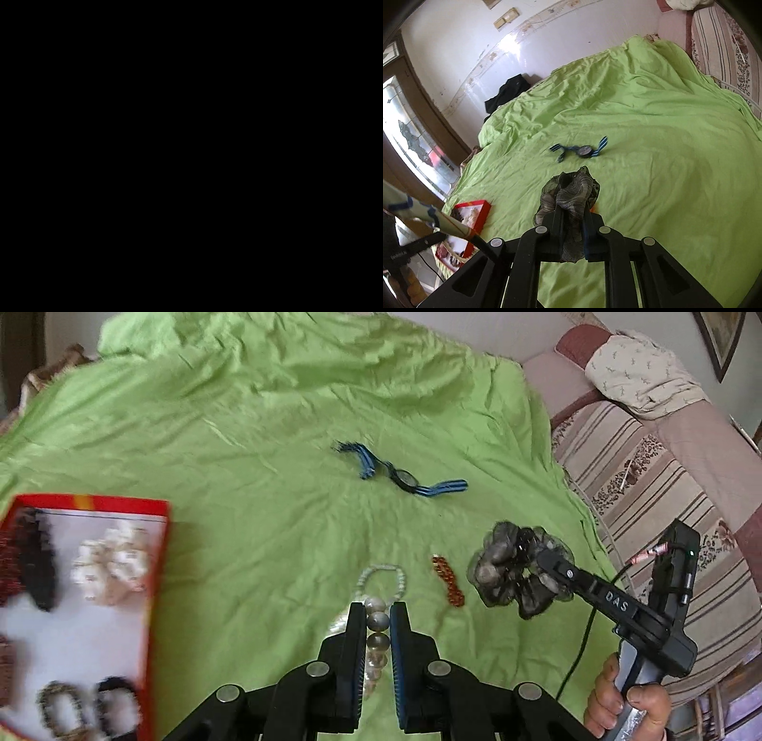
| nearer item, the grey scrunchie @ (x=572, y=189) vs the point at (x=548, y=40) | grey scrunchie @ (x=572, y=189) |
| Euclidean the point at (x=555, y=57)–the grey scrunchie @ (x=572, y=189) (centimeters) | 80.9 |
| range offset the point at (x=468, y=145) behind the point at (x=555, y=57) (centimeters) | 54.6 |
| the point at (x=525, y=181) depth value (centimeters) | 39.4 |
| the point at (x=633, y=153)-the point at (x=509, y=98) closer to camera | point at (x=633, y=153) |
